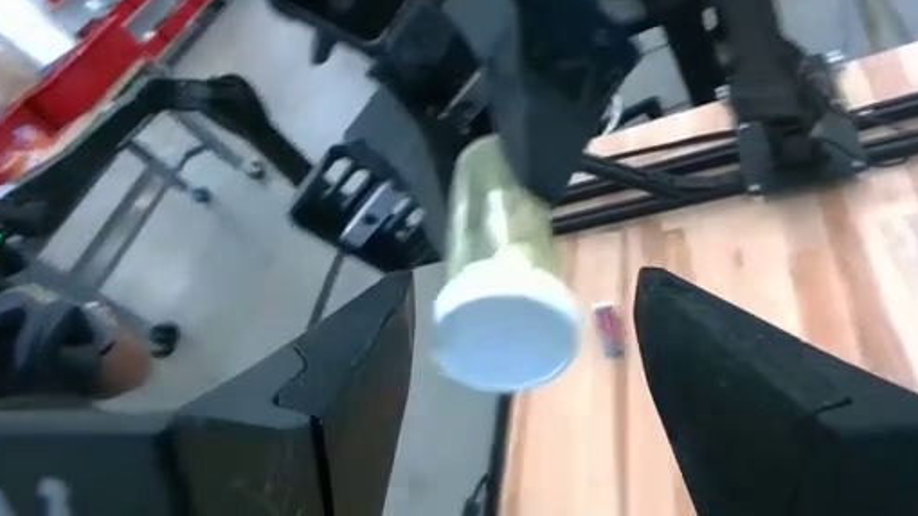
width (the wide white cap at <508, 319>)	0.027 m
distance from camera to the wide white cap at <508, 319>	0.107 m
